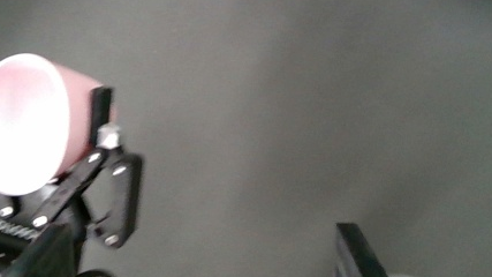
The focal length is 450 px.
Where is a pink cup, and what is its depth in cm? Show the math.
Location: (28, 128)
Edges: (18, 195), (40, 56)
Apparent size = √((40 - 18)² + (195 - 56)²) = 141 px
Physical size ≈ 9.6 cm
Distance = focal length · physical size / apparent size = 450 · 9.6 / 141 = 30.6 cm
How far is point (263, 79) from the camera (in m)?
0.637
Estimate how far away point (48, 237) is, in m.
0.140
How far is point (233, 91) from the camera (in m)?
0.645
